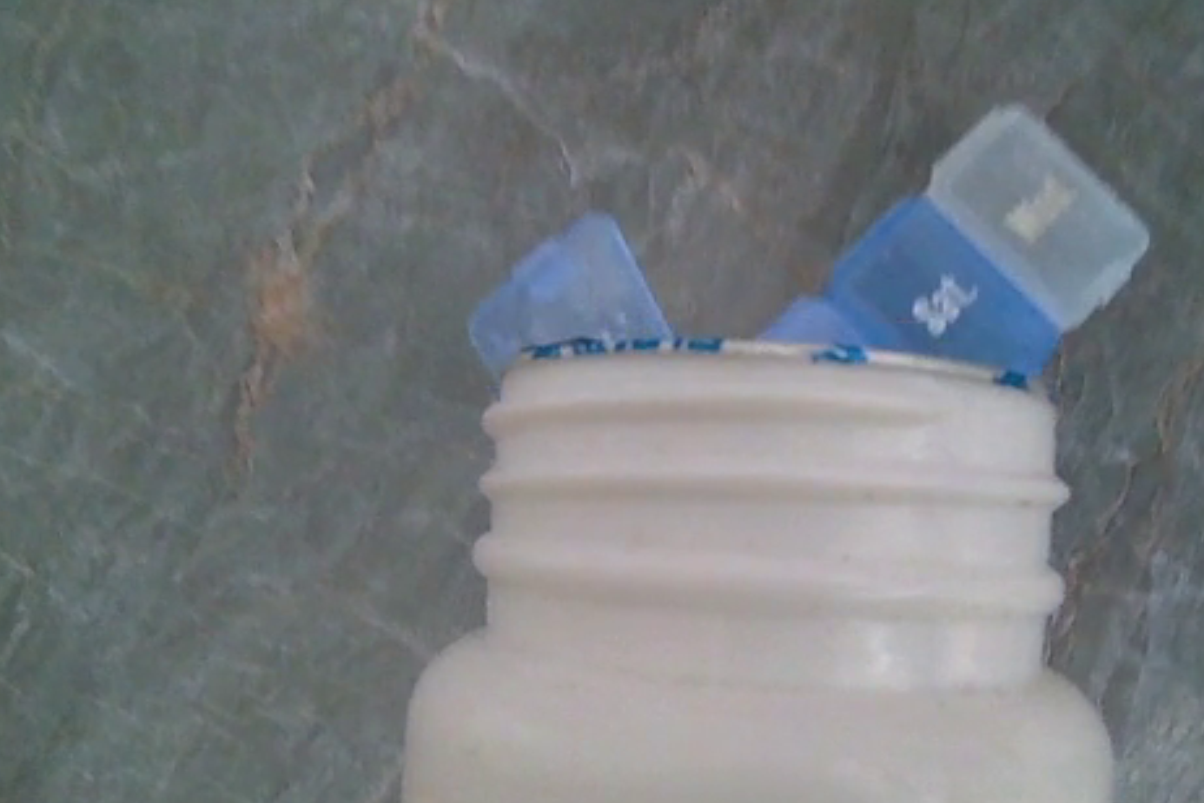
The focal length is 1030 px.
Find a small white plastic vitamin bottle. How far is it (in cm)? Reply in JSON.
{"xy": [762, 786], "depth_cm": 5.2}
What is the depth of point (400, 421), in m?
0.190
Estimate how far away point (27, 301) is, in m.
0.183
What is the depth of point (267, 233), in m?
0.192
